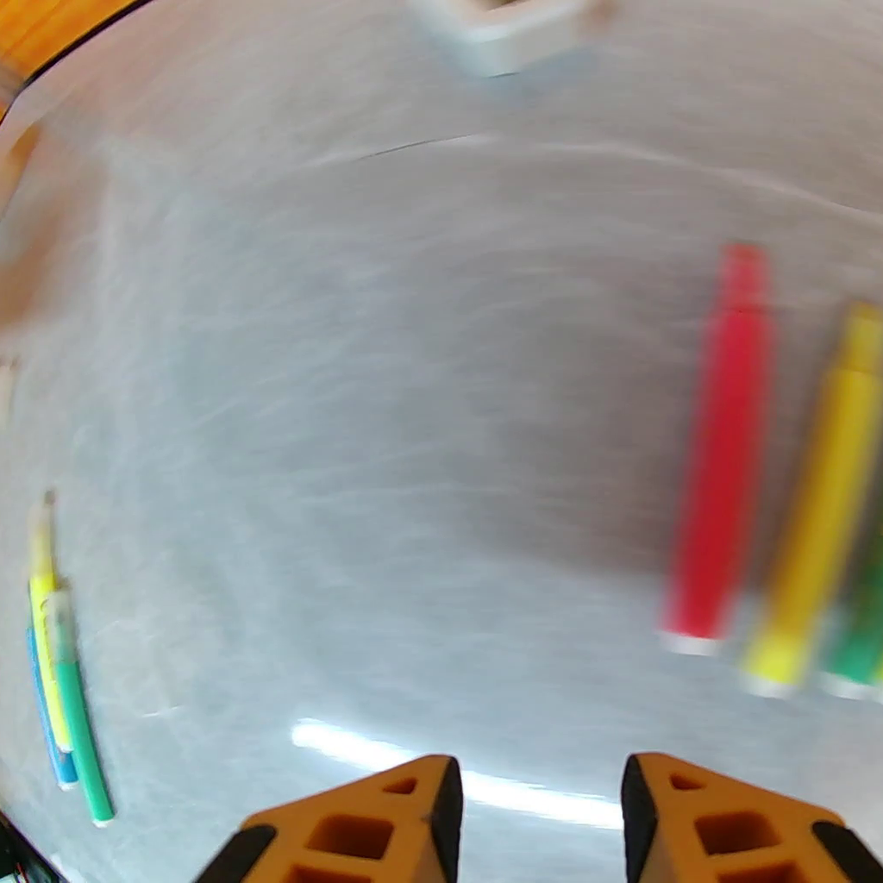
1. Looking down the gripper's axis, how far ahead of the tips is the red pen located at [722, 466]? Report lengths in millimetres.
80 millimetres.
